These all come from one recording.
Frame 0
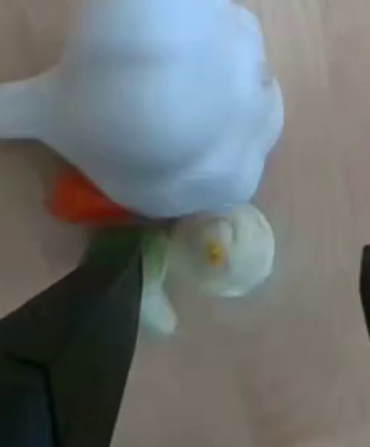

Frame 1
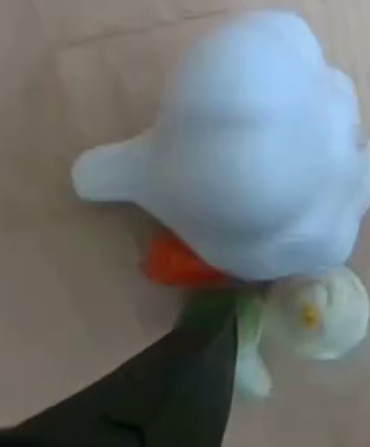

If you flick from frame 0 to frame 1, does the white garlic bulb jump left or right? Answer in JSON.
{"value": "right"}
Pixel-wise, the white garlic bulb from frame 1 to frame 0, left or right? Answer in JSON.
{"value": "left"}
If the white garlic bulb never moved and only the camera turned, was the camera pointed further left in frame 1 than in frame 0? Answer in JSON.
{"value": "yes"}
